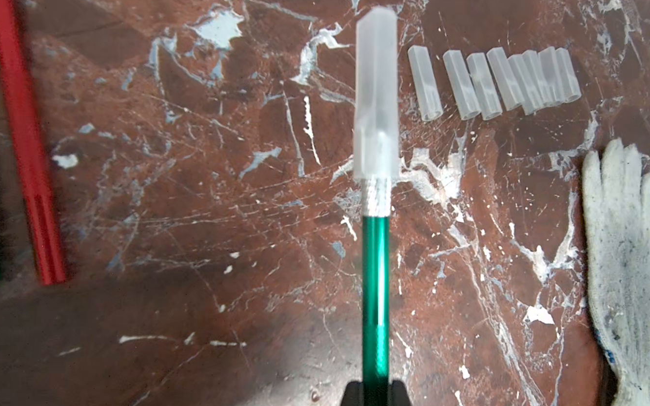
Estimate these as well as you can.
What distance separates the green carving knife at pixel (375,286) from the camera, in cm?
Approximately 8.6 centimeters.
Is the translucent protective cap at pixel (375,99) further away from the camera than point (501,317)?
No.
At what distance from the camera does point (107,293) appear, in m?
That's 0.130 meters.
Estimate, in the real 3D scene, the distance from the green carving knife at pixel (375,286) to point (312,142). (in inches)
About 3.7 inches apart.
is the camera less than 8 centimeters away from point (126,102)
No.
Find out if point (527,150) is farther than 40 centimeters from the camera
No.
